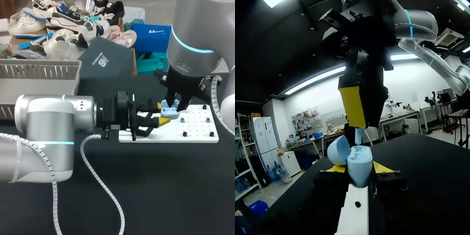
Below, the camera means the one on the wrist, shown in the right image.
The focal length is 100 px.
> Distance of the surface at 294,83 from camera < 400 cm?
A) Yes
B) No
A) Yes
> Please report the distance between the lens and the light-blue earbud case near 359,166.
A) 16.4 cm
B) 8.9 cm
B) 8.9 cm
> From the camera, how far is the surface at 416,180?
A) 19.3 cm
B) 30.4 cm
A) 19.3 cm
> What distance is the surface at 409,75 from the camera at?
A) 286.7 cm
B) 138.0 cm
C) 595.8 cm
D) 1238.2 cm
A) 286.7 cm
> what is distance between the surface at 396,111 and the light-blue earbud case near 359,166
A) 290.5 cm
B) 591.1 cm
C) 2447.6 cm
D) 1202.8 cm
A) 290.5 cm
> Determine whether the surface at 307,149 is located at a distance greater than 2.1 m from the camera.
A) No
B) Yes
B) Yes
